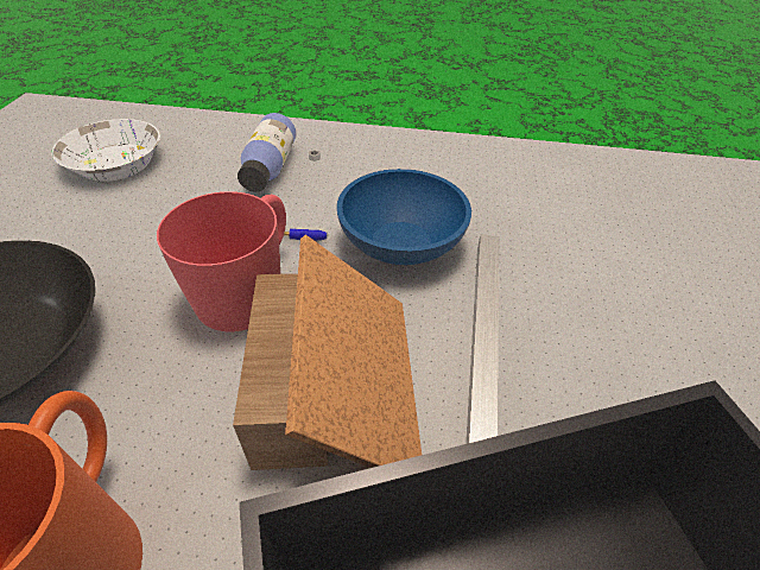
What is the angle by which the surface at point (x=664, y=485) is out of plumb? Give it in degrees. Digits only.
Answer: 0
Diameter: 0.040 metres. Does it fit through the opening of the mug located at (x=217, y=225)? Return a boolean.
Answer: True
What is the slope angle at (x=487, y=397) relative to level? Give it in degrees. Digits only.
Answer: 0
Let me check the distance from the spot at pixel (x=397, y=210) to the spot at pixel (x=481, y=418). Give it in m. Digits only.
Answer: 0.235
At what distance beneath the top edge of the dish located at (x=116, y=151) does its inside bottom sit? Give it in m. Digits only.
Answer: 0.022
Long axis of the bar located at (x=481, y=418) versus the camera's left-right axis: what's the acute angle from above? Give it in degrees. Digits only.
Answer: 80
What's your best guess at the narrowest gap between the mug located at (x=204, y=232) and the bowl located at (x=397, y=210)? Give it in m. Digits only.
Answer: 0.044
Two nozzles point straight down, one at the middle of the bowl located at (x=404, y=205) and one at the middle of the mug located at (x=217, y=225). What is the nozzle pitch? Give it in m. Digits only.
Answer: 0.158
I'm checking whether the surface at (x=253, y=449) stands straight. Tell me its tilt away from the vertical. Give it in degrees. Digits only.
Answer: 0
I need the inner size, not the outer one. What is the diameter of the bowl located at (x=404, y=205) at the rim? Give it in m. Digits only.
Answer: 0.110
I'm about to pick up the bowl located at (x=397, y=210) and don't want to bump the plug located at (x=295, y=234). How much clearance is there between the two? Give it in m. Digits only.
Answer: 0.023
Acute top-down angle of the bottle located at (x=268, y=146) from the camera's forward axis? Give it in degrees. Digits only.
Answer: 5
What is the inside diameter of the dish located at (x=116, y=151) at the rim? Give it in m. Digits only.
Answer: 0.105
